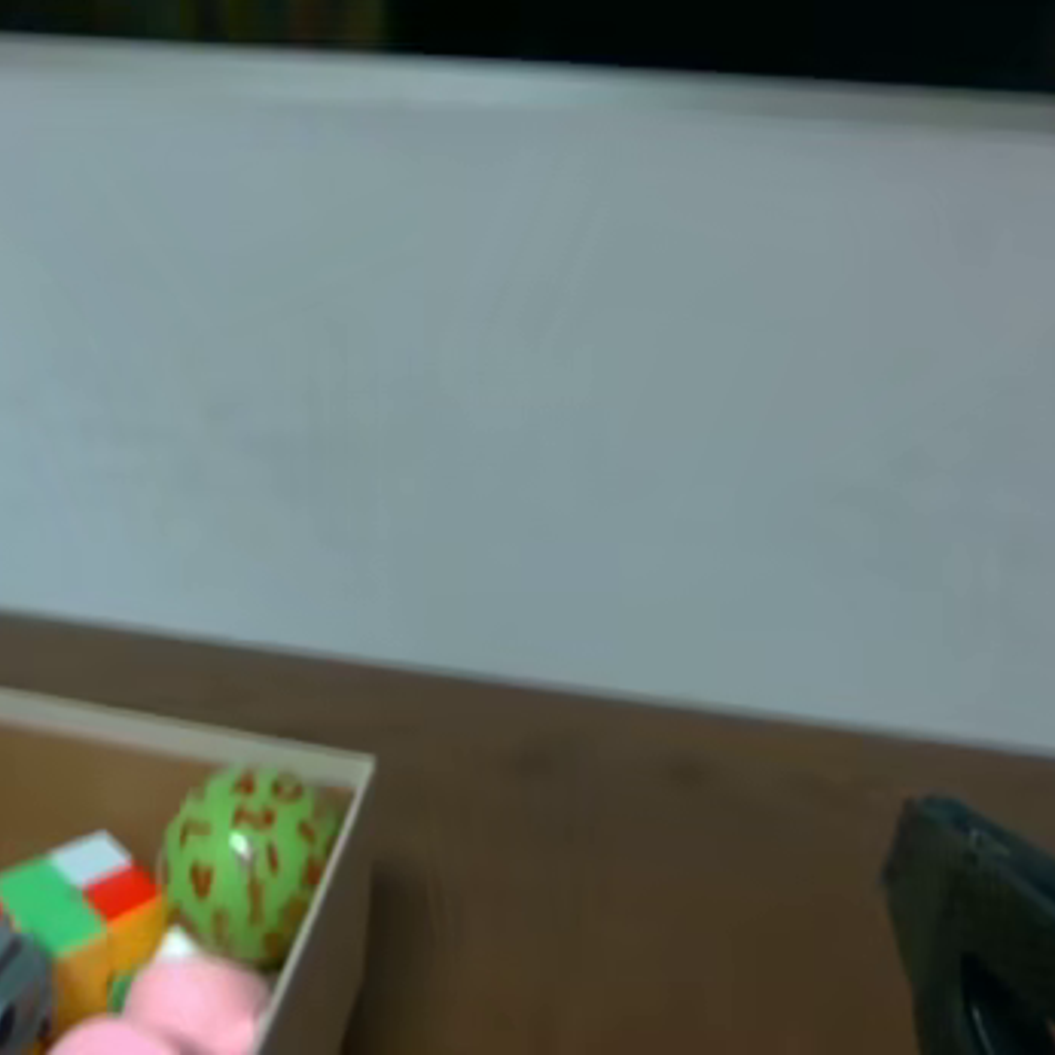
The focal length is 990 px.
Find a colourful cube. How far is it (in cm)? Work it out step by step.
Pixel: (74, 897)
Edges: (46, 857), (117, 975)
Span in pixels = √((117 - 46)² + (975 - 857)²) = 138 px
Actual span ≈ 5.2 cm
Distance = focal length · actual span / span in pixels = 990 · 5.2 / 138 = 37.3 cm
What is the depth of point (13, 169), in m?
0.589
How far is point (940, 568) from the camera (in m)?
0.581
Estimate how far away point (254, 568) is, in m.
0.642
